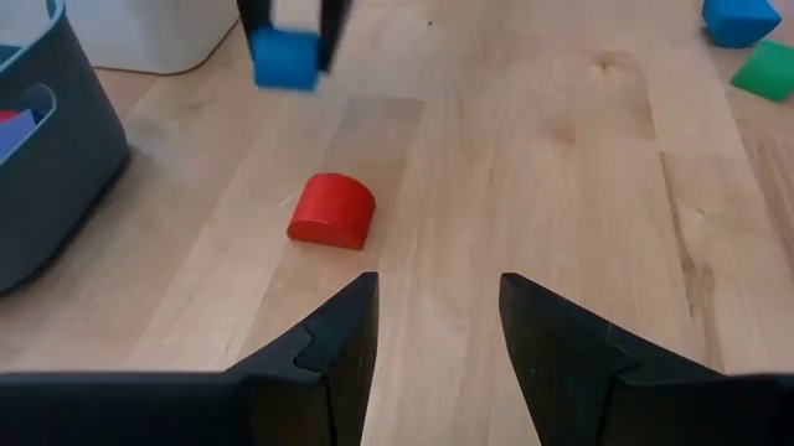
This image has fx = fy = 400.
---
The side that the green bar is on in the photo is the right.
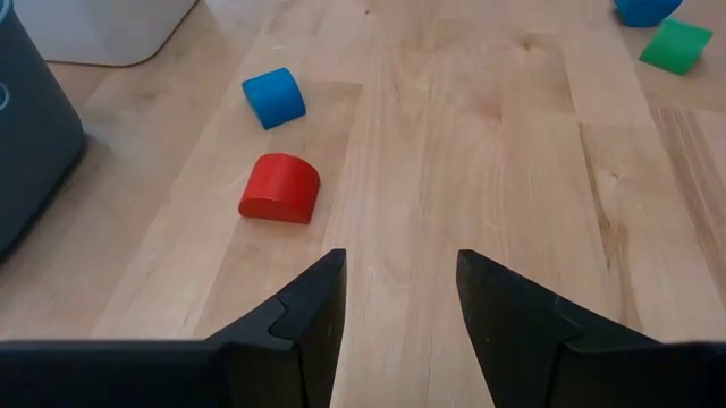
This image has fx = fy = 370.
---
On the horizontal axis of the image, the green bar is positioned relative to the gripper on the right.
